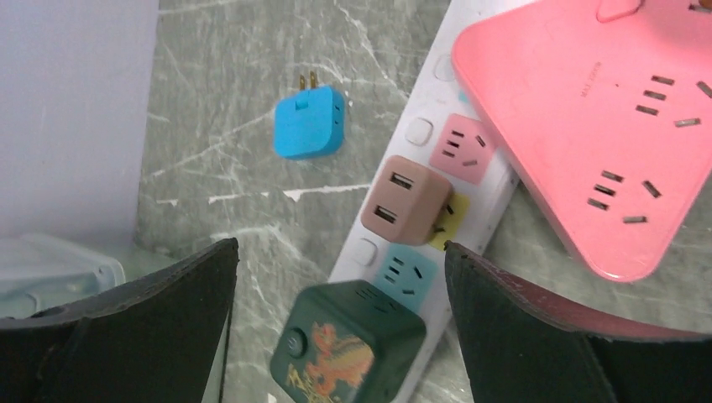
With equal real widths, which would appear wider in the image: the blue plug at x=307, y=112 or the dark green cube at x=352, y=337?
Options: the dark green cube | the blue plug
the dark green cube
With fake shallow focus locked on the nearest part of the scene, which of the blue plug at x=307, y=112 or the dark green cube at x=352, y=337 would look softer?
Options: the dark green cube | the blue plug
the blue plug
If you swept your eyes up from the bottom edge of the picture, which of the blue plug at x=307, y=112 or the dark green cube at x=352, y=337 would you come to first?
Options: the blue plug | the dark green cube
the dark green cube
